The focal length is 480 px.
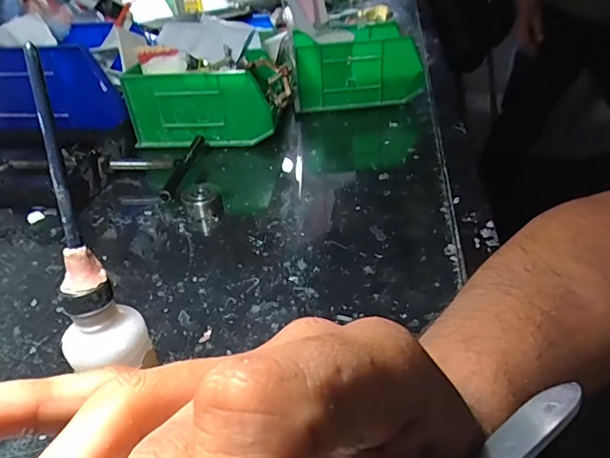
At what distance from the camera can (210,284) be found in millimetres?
364

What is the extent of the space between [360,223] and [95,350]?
0.25 m

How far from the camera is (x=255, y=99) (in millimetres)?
523

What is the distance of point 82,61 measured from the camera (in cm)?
52.9

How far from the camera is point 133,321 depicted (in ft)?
0.77

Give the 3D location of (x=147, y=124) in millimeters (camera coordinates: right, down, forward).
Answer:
(-181, -120, 558)

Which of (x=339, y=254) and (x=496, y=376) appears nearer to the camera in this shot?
(x=496, y=376)

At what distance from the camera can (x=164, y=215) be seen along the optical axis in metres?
0.45

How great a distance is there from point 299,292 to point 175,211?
0.17 metres

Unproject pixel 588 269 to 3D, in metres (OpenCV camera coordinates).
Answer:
(0.149, 0.021, 0.255)

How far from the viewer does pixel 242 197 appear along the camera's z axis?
465 mm

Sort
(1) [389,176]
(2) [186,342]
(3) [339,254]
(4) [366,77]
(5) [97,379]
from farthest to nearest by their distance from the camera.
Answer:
(4) [366,77] > (1) [389,176] > (3) [339,254] > (2) [186,342] > (5) [97,379]

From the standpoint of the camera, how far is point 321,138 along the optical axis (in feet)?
2.11

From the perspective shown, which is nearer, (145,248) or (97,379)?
(97,379)

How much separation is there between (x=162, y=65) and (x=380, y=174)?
0.28 metres

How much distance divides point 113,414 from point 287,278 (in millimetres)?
267

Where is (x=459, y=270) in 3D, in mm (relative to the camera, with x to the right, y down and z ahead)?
(115, 31, 359)

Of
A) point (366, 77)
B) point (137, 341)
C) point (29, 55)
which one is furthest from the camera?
point (366, 77)

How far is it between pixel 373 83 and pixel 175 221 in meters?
0.33

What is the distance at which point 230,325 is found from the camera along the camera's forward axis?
0.33m

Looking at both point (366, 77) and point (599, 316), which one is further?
point (366, 77)

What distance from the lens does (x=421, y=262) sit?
367 mm

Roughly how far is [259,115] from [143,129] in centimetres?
14.0
